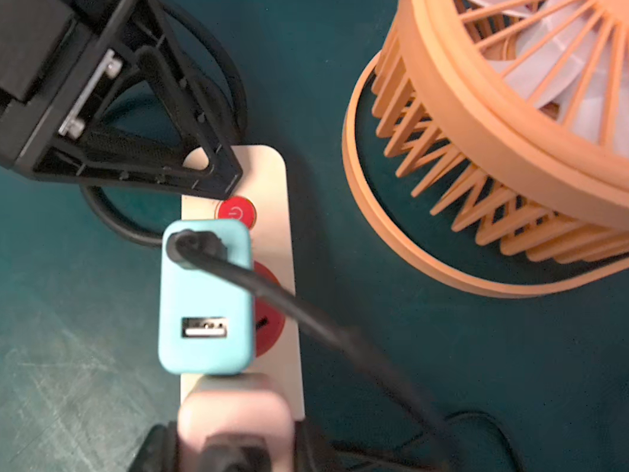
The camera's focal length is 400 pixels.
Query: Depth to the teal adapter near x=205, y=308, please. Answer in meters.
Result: 0.089
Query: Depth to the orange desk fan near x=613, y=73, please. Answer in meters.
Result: 0.144
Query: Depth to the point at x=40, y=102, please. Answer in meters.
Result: 0.109
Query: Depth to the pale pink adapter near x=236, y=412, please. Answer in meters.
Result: 0.076
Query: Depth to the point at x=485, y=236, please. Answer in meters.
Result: 0.200
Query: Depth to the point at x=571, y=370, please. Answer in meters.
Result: 0.206
